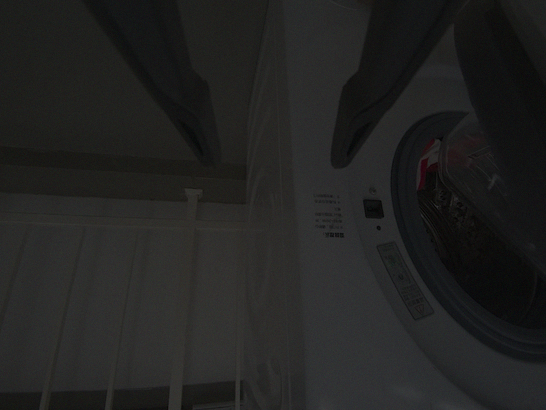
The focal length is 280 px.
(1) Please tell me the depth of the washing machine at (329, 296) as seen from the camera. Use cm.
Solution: 25.7 centimetres
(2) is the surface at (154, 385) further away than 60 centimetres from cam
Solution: yes
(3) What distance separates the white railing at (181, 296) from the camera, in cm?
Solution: 110.8 centimetres
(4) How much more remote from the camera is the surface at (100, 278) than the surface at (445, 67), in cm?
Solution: 74.0 centimetres
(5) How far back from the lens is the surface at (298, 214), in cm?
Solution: 27.9 centimetres
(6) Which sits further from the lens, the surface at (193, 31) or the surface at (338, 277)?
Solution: the surface at (193, 31)
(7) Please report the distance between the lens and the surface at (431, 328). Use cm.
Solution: 28.4 centimetres
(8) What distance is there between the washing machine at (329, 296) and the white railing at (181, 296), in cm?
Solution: 97.7 centimetres
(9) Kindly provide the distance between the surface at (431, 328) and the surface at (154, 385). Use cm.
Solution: 116.5 centimetres
